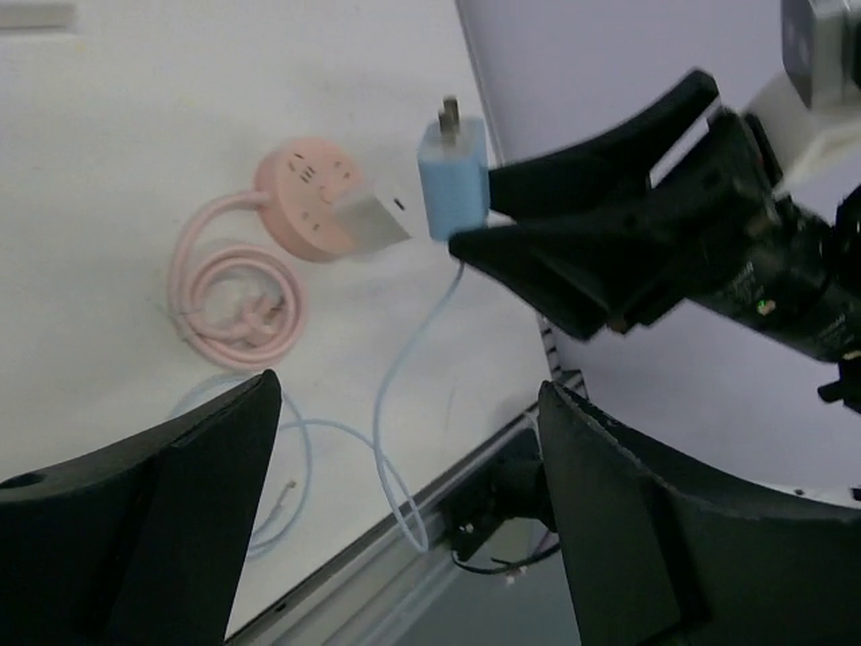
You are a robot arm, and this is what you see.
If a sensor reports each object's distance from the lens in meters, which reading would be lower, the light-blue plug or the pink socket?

the light-blue plug

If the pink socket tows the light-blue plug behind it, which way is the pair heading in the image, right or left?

left

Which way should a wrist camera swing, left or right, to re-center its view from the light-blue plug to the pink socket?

left

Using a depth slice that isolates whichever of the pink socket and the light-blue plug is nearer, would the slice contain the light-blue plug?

yes

